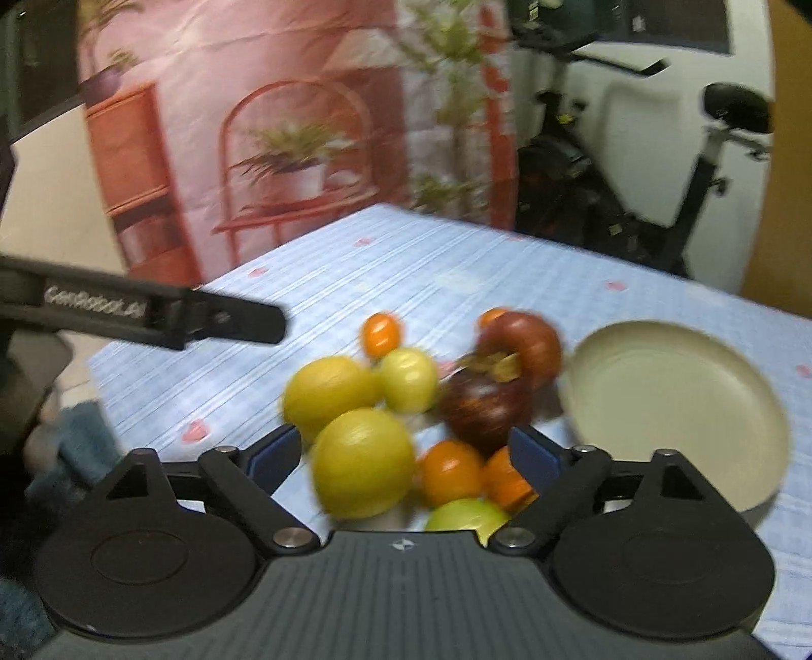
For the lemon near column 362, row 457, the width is 5.5cm.
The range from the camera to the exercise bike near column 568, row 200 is 112.2cm.
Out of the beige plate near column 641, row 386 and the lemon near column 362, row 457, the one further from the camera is the beige plate.
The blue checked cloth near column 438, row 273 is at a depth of 45.1cm.
